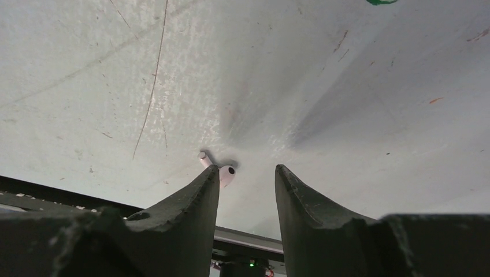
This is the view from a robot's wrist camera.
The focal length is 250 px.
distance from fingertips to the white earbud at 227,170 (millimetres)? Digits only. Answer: 29
